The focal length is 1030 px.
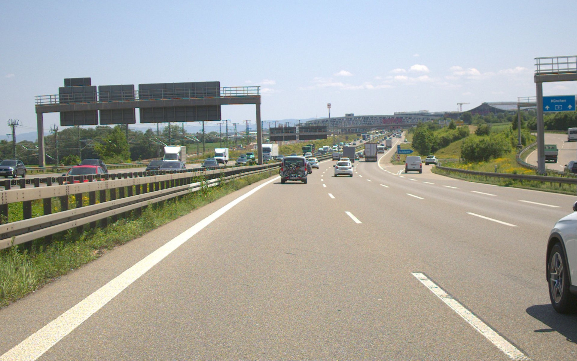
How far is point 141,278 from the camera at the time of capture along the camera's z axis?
541 inches

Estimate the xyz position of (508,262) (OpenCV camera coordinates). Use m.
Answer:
(3.56, 1.36, 16.49)

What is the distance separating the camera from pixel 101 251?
56.1 ft

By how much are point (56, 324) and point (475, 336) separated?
395 cm

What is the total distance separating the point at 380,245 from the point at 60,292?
28.0 ft

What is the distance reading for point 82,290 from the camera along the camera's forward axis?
12378 millimetres

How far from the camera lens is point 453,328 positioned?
9793 mm

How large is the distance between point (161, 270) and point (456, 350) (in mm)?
6927

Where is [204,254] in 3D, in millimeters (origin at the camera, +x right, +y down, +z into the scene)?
(-1368, 1297, 17231)

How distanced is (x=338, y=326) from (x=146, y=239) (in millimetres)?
10930

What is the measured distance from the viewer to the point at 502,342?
907 cm

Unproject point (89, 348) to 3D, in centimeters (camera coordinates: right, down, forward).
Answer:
(-164, 142, 856)

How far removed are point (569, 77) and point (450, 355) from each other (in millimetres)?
60498

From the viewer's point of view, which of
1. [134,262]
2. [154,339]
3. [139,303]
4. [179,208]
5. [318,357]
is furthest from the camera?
[179,208]

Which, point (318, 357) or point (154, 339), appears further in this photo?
point (154, 339)

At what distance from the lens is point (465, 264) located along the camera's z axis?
15931 millimetres

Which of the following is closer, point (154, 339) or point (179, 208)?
point (154, 339)

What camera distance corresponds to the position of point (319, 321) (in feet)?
33.5

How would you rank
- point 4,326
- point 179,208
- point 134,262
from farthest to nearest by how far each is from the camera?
point 179,208, point 134,262, point 4,326

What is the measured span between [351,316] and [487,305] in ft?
6.13

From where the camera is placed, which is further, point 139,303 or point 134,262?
point 134,262

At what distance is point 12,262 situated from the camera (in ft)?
41.1

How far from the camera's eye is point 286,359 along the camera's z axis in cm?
813
